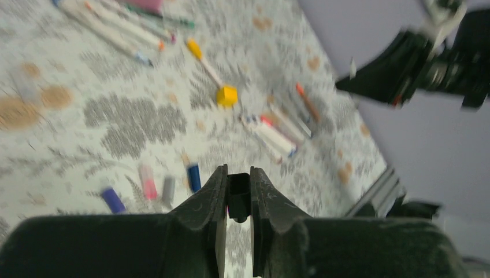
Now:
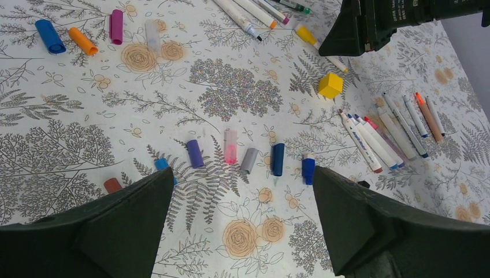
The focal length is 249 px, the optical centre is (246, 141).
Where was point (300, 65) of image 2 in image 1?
[195, 81]
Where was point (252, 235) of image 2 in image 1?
hidden
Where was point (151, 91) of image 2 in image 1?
[43, 149]
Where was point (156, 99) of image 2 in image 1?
[52, 157]
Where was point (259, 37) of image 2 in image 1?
[149, 62]
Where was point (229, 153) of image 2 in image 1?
[148, 189]
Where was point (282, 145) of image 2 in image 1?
[196, 165]
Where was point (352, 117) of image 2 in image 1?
[251, 120]
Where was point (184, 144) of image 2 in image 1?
[99, 195]
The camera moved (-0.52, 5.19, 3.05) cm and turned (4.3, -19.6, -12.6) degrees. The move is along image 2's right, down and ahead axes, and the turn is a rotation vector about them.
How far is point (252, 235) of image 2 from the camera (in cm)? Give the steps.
Match in image 1: hidden, so can't triangulate
Estimated depth ≈ 27.6 cm
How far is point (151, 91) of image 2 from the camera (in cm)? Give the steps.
Match in image 1: (43, 149)
Lens distortion: small
Corrected for the turn = (43, 149) rotated by (-4.3, 19.6, 12.6) degrees = (158, 136)
Parallax in y = 136 − 91 = 45 px
Pixels from centre = 136 − 141 = -5 px
Depth = (focal length × move down − pixels from centre × move ahead) / parallax = (249 × 5.19 − (-5) × 3.05) / 45 = (1292.31 − (-15.25)) / 45 = 1307.56 / 45 = 29.1 cm
